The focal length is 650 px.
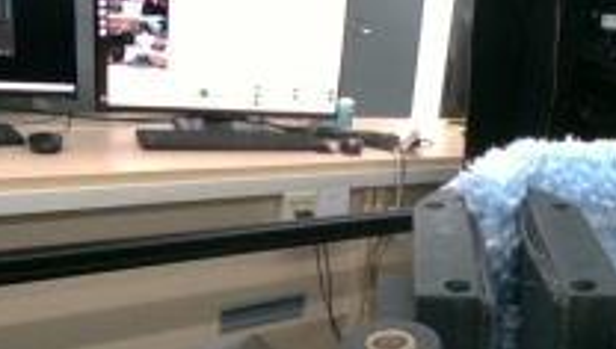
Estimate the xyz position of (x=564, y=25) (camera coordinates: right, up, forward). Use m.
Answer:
(0.525, 0.309, 1.263)

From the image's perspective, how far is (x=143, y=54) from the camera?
1.615 m

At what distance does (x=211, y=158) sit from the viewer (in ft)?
4.799

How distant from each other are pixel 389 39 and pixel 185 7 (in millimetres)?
3630

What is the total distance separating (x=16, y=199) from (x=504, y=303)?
1206mm

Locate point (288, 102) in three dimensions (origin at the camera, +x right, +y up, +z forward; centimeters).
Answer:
(-4.2, 19.3, 177.6)

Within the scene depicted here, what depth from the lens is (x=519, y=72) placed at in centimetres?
132.6

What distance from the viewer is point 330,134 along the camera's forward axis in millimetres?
1756

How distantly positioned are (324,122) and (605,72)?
2.661 feet

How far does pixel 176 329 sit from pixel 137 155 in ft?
1.256

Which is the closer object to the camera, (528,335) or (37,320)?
(528,335)

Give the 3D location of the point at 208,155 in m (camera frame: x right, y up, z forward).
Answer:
(-0.211, 0.041, 1.497)

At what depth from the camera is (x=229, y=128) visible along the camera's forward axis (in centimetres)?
170.3

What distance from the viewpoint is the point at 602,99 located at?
1.314m

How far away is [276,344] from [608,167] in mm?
2018

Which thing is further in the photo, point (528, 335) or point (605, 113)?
point (605, 113)

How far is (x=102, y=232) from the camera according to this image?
127.7 cm

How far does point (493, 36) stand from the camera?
50.86 inches

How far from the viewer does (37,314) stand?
4.283 feet

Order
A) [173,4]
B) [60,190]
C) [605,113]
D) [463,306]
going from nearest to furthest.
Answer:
[463,306]
[60,190]
[605,113]
[173,4]

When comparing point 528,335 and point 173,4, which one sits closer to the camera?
point 528,335

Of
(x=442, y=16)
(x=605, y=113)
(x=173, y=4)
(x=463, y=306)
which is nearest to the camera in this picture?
(x=463, y=306)

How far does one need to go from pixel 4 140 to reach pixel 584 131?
1.210 metres
